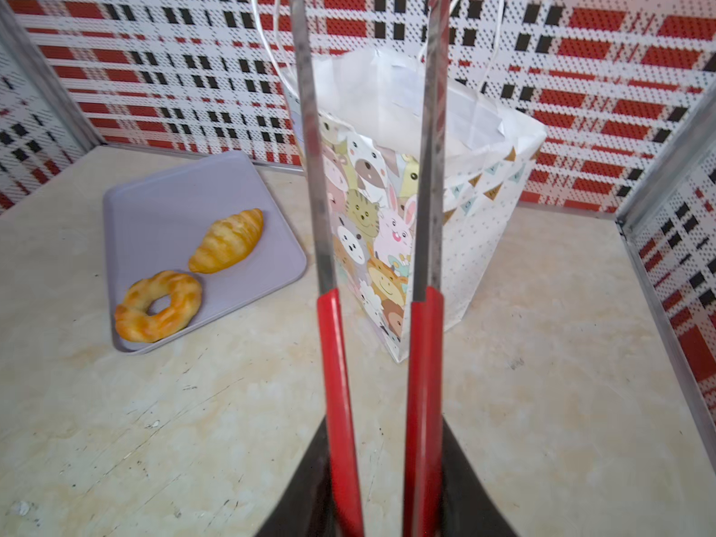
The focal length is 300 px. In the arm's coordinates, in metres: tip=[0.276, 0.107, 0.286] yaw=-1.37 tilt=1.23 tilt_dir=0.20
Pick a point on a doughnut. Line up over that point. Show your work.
Doughnut: at (139, 327)
Going straight down, the gripper lands at: (378, 524)
Error right in the picture ≈ -0.305 m
Error up in the picture ≈ 0.181 m
Picture right, in the arm's axes = (cos(yaw), sin(yaw)) = (cos(-1.37), sin(-1.37)) = (0.199, -0.980)
Picture up, in the arm's axes = (-sin(yaw), cos(yaw)) = (0.980, 0.199)
Move = error right × picture right + error up × picture up = -0.305 × (0.199, -0.980) + 0.181 × (0.980, 0.199) = (0.117, 0.335) m
Target = tip + move = (0.276, 0.107) + (0.117, 0.335) = (0.393, 0.442) m
Length of the move = √(0.117² + 0.335²) = 0.355 m
Already lined up (within 0.02 m)? 0.355 ≥ 0.02, so no
